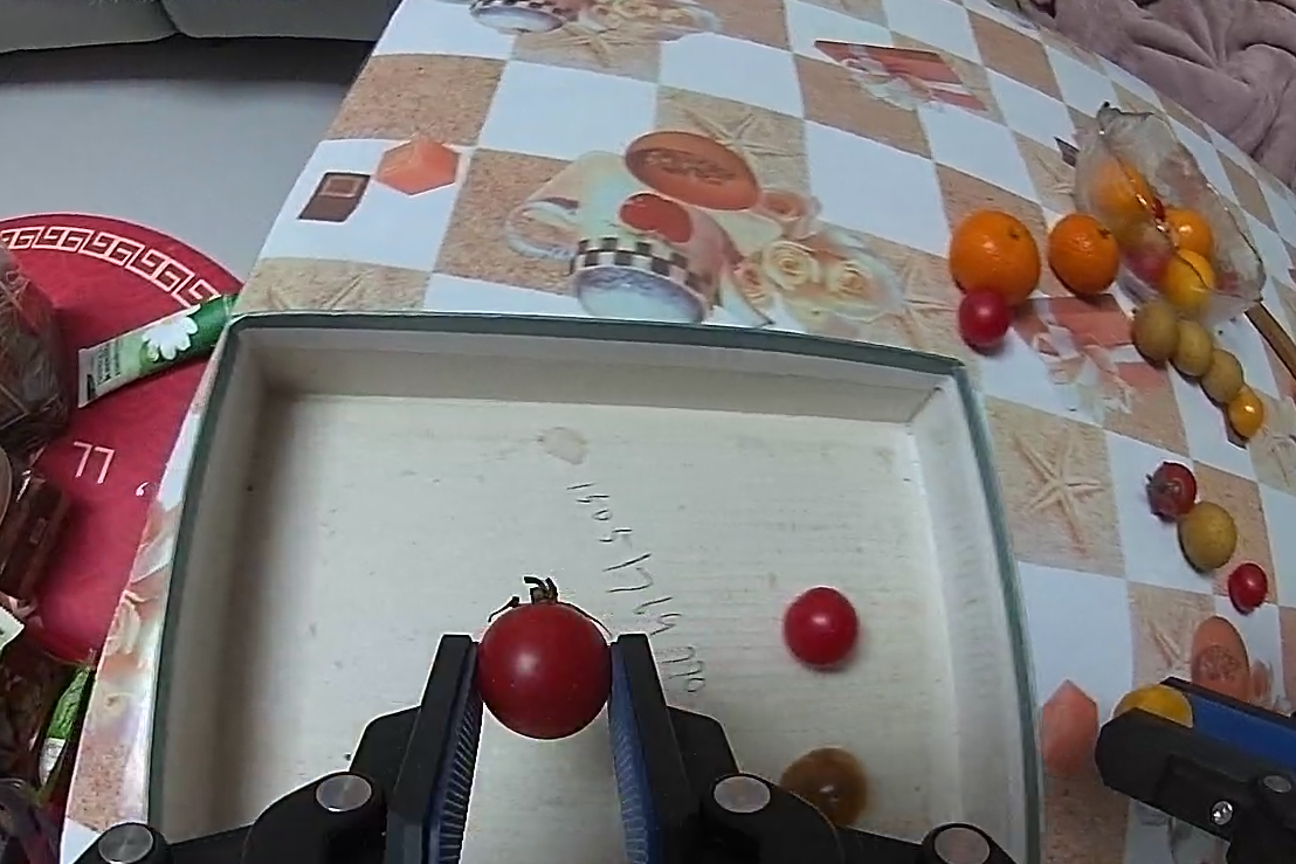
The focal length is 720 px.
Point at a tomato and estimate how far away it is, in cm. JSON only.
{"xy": [540, 671], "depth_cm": 10.8}
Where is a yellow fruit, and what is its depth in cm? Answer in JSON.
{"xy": [1158, 327], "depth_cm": 22.9}
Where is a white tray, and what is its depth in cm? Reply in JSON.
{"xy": [385, 470], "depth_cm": 19.2}
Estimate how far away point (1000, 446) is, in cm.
21.7
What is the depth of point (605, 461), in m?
0.198
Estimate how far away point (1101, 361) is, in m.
0.239
